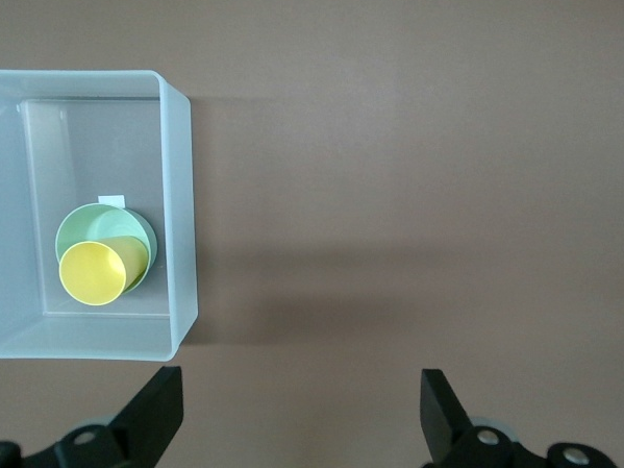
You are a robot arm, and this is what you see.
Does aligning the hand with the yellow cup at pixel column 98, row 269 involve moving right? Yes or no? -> no
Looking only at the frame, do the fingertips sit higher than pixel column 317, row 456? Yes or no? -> Yes.
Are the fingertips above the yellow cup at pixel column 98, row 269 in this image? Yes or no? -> No.
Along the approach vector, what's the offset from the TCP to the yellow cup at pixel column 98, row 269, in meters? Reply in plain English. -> In the gripper's forward direction, the gap from the tips to the yellow cup at pixel column 98, row 269 measures 0.302 m.
